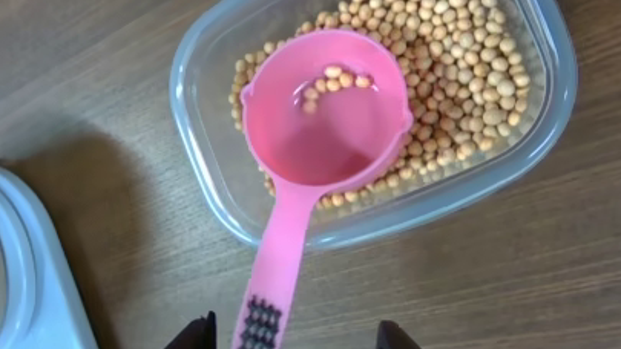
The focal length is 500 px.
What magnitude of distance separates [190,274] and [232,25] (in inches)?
6.66

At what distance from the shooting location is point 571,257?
247 millimetres

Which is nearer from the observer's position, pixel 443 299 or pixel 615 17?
pixel 615 17

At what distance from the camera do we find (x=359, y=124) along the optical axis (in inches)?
9.48

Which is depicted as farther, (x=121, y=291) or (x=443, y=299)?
(x=121, y=291)

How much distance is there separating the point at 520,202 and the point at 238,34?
161 millimetres

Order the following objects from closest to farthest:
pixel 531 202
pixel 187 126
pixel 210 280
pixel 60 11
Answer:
1. pixel 187 126
2. pixel 531 202
3. pixel 210 280
4. pixel 60 11

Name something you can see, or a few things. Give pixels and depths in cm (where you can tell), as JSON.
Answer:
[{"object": "clear container", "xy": [206, 149]}, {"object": "scale", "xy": [40, 323], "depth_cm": 33.5}, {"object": "pink scoop", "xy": [324, 117], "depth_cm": 24.5}]

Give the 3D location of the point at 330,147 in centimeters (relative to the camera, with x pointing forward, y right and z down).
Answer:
(24.1, 0.9, -1.3)

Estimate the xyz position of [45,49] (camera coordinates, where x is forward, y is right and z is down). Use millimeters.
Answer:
(343, -188, -89)

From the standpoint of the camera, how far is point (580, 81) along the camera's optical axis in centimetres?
23.8

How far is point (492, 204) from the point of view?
256mm

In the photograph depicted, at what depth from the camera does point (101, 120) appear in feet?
1.087

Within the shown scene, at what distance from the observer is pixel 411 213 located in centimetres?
20.1

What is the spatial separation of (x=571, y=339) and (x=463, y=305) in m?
0.052

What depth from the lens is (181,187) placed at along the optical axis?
0.316 meters

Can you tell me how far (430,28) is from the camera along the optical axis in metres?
0.222
